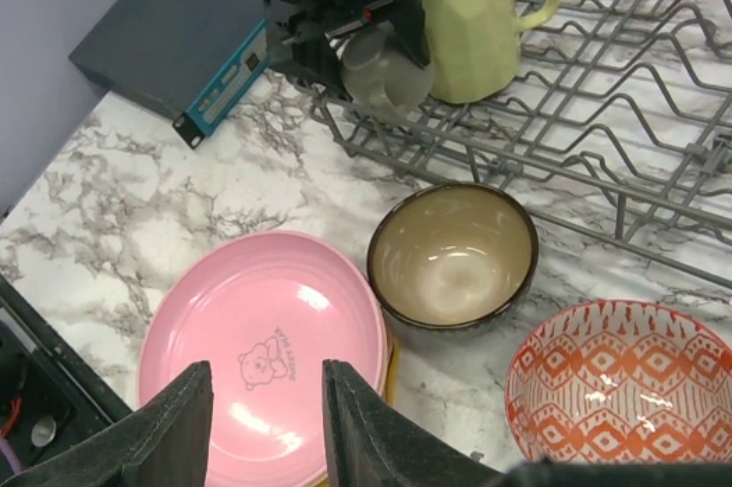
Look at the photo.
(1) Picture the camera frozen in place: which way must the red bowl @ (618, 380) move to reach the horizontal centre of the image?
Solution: left
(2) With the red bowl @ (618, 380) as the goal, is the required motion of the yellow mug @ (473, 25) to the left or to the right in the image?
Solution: right
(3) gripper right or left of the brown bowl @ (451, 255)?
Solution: left
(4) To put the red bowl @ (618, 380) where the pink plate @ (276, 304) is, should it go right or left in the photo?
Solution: left
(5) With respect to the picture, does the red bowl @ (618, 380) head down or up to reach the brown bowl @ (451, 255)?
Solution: up
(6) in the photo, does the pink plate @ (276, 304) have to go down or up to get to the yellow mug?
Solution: up
